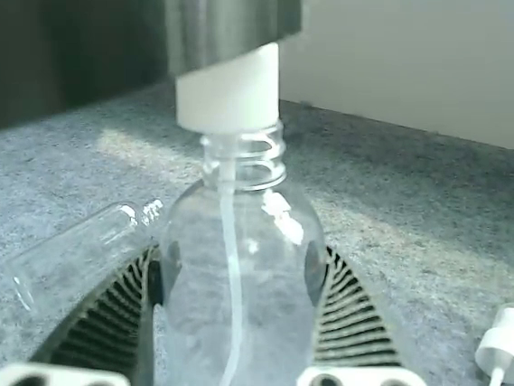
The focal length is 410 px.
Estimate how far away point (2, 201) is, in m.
0.366
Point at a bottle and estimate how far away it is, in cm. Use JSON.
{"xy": [244, 249], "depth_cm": 10.1}
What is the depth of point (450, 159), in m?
0.390
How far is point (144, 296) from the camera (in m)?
0.102
